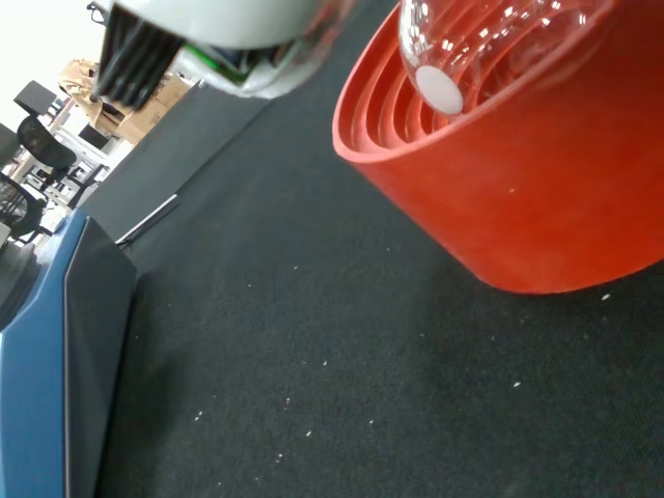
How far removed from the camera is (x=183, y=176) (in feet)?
1.650

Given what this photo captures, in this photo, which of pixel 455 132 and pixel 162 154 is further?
pixel 162 154

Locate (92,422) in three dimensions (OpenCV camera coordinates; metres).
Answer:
(-0.105, 0.075, 0.277)

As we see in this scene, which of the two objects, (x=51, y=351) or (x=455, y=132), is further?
(x=51, y=351)

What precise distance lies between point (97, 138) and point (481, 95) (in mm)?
5415

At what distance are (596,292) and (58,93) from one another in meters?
5.472

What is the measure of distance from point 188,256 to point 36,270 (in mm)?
79

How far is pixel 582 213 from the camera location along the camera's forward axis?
0.123 meters

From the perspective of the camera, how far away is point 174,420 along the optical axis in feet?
0.815

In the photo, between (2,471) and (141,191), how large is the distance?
0.406m

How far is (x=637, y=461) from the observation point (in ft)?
0.354

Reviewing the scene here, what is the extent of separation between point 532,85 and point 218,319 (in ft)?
0.655

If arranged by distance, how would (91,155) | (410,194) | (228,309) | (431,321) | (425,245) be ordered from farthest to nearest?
(91,155) → (228,309) → (425,245) → (431,321) → (410,194)

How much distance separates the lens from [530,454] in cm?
12.4

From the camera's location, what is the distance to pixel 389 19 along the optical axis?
0.180 m

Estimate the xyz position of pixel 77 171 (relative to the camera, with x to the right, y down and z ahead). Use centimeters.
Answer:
(-203.8, -62.3, 505.8)

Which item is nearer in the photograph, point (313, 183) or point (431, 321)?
point (431, 321)

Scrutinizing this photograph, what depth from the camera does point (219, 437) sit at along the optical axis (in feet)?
0.708

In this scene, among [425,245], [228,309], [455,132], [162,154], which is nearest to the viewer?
[455,132]

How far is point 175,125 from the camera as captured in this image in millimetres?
683

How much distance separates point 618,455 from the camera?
0.364 feet

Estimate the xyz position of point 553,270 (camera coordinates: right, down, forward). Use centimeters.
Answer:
(4.7, 0.4, 13.7)

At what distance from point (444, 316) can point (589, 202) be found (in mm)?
57
